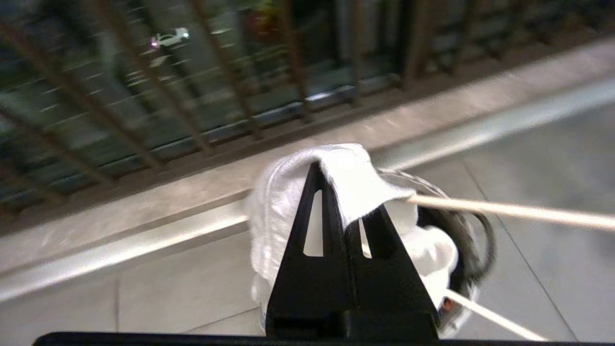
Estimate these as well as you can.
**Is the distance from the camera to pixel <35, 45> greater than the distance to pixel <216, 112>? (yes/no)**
No

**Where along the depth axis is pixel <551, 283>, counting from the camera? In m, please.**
Its depth is about 0.827 metres.

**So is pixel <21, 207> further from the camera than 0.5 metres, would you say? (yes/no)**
Yes

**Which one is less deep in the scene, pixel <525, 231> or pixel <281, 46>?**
Closer: pixel <281, 46>

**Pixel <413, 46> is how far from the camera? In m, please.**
Approximately 0.676 metres.

